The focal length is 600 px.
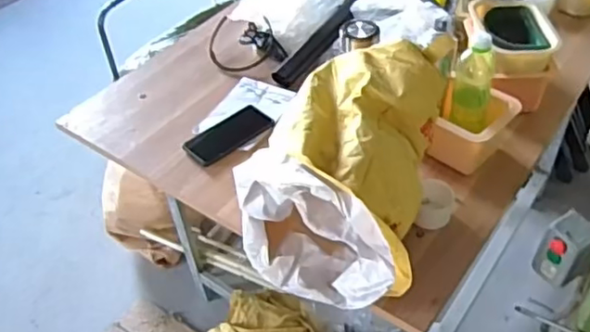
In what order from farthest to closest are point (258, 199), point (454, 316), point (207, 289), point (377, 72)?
point (207, 289)
point (454, 316)
point (377, 72)
point (258, 199)

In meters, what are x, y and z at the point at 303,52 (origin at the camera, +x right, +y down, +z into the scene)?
(0.018, -0.236, 1.243)

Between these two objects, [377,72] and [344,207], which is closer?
[344,207]

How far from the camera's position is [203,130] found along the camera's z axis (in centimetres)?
113.5

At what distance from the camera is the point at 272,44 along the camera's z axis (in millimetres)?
1287

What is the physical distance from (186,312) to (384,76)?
1.11 meters

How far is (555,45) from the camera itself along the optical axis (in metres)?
1.04

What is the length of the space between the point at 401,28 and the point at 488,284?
0.83m

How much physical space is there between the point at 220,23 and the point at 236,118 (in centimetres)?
30.9

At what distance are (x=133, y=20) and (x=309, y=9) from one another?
0.99 metres

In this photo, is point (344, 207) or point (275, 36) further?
point (275, 36)

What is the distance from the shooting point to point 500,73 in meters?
1.03

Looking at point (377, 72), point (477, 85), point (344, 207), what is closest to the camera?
point (344, 207)

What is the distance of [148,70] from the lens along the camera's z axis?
4.246ft

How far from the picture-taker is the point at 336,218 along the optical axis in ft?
2.40

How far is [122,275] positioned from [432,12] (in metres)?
1.26

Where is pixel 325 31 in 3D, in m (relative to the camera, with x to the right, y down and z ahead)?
(0.064, -0.286, 1.278)

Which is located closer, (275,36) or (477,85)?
(477,85)

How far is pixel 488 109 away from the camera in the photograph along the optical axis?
3.264 ft

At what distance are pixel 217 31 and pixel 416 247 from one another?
2.282 feet

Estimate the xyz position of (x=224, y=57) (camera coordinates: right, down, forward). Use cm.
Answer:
(-15.1, -23.4, 128.8)

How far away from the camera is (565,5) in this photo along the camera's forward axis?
4.369 feet

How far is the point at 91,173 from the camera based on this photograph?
7.008 feet
